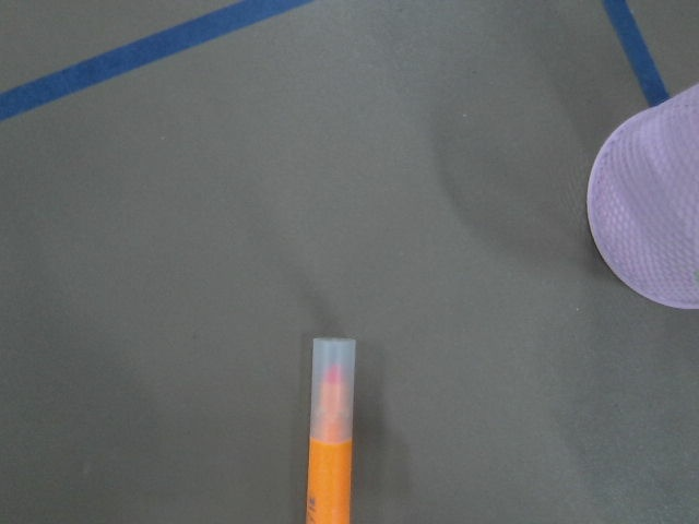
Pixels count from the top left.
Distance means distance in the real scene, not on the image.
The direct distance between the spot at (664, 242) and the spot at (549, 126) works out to 6.4 cm.
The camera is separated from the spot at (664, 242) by 17.0 cm.
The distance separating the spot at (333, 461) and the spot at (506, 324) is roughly 8.4 cm.
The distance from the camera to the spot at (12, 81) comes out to 19.2 cm.
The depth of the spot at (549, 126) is 20.4 cm.
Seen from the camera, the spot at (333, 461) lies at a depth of 17.8 cm.
